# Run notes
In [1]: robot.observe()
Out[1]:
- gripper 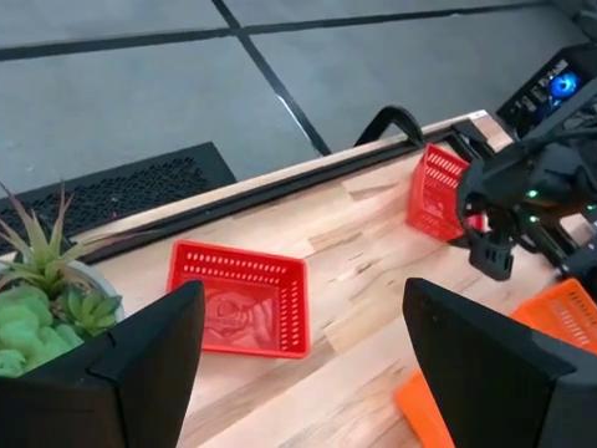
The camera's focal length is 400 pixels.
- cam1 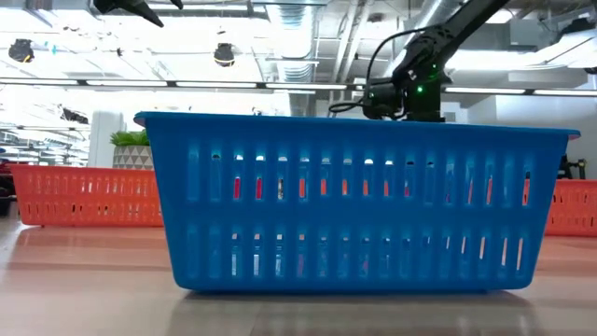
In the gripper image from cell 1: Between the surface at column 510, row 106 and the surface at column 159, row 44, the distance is 233.0 centimeters.
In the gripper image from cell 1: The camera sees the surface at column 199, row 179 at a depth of 89.1 centimeters.
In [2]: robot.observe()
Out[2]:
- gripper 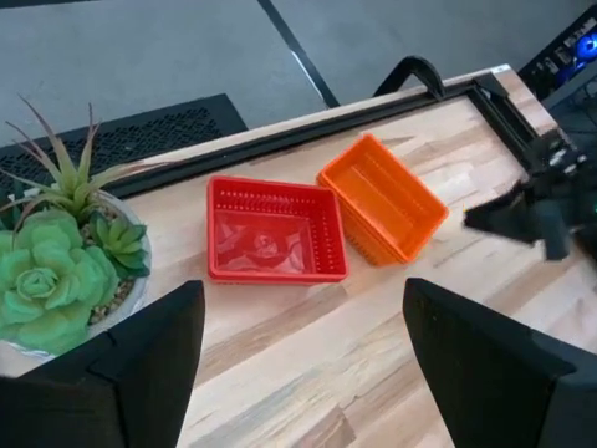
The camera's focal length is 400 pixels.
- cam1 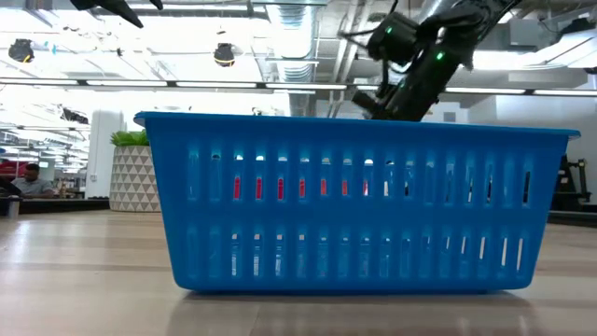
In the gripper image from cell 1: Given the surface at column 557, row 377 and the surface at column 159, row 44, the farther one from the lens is the surface at column 159, row 44.
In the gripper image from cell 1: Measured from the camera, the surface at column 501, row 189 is 46.7 centimeters away.
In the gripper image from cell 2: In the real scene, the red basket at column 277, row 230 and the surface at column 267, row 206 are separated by 3.2 centimeters, point to point.
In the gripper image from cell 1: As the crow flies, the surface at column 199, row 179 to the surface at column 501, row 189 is 62.1 centimeters.
